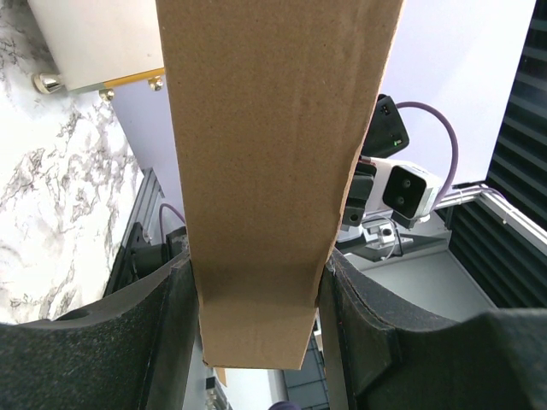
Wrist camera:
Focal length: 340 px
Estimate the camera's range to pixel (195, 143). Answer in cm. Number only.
9.1
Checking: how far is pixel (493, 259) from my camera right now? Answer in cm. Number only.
266.3
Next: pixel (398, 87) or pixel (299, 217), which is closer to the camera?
pixel (299, 217)
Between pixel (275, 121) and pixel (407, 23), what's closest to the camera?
pixel (275, 121)
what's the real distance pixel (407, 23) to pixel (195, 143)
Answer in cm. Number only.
79.3
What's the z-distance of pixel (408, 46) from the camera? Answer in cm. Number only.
74.7
